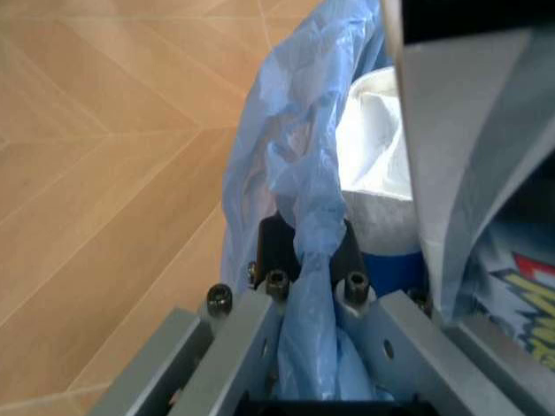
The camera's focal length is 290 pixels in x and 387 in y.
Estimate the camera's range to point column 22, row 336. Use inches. Approximately 16.5in
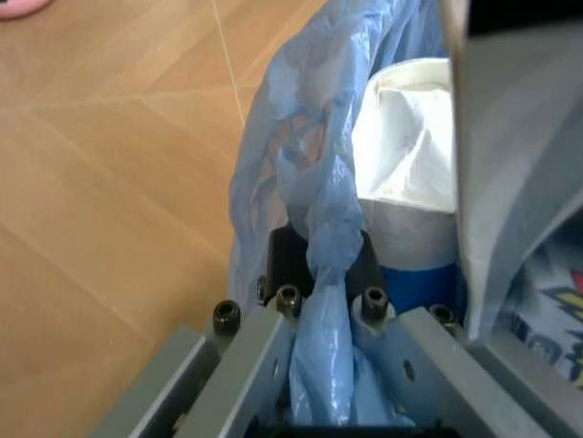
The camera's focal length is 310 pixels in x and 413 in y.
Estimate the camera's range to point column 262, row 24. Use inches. Approximately 31.1in
